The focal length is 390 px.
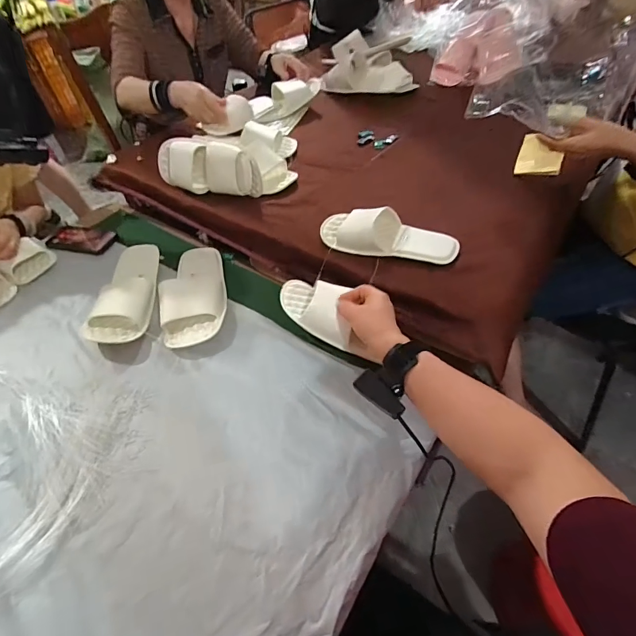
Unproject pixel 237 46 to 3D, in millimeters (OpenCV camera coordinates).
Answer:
(-252, -848, 1224)

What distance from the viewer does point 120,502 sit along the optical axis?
526 millimetres

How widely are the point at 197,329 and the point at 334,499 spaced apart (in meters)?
0.366

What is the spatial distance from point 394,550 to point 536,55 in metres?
1.444

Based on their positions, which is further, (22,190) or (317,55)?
(317,55)

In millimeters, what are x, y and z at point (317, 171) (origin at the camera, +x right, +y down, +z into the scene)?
(-1, -322, 861)

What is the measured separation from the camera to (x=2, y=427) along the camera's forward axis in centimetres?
61.1

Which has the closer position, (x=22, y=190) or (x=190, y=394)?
(x=190, y=394)

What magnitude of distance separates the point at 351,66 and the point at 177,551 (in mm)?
1232

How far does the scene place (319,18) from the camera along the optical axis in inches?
56.13

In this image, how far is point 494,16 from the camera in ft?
3.429

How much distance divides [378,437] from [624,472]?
1.072 meters

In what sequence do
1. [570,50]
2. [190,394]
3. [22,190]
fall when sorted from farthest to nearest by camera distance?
[570,50], [22,190], [190,394]

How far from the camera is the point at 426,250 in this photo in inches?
25.03

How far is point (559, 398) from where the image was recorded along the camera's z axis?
4.448ft

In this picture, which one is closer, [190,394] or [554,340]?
[190,394]

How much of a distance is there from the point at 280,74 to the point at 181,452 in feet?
3.290

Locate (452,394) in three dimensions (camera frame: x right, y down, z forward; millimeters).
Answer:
(152, 86, 442)

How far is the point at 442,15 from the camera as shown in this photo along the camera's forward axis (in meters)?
1.468

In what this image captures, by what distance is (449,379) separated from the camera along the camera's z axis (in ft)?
1.463

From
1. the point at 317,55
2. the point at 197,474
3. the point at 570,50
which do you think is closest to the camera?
the point at 197,474

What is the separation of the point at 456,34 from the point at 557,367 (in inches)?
43.63

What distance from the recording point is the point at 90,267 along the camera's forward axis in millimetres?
854
